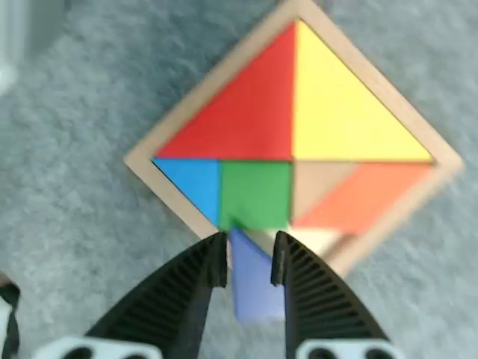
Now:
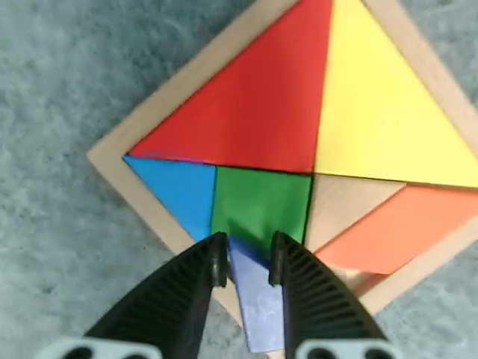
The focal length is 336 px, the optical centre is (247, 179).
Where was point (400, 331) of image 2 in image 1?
[378, 282]
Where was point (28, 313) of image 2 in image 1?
[78, 294]
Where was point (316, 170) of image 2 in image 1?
[294, 158]
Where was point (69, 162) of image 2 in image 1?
[110, 169]
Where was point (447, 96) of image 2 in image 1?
[383, 96]
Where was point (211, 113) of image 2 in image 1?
[214, 122]
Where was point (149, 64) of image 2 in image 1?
[168, 93]
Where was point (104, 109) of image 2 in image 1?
[136, 128]
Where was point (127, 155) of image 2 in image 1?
[153, 157]
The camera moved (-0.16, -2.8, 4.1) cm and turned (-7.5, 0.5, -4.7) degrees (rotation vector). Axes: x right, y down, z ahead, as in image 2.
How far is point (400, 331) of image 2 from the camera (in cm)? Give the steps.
Same point in image 1: (378, 282)
Lens distortion: small
Corrected for the turn = (378, 282) rotated by (7.5, -0.5, 4.7) degrees = (364, 245)
Shift in y = 245 - 331 = -86 px
Pixels from centre = 245 - 179 = 66 px
Depth = (focal length × move down - pixels from centre × move ahead) / shift = (336 × (-2.8) - 66 × 4.1) / (-86) = (-940.8 - 270.6) / (-86) = -1211.4 / (-86) = 14.1 cm
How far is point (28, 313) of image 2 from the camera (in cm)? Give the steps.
Same point in image 1: (78, 294)
Lens distortion: small
Corrected for the turn = (78, 294) rotated by (7.5, -0.5, 4.7) degrees = (73, 233)
Shift in y = 233 - 313 = -80 px
Pixels from centre = 233 - 179 = 54 px
Depth = (focal length × move down - pixels from centre × move ahead) / shift = (336 × (-2.8) - 54 × 4.1) / (-80) = (-940.8 - 221.4) / (-80) = -1162.2 / (-80) = 14.5 cm
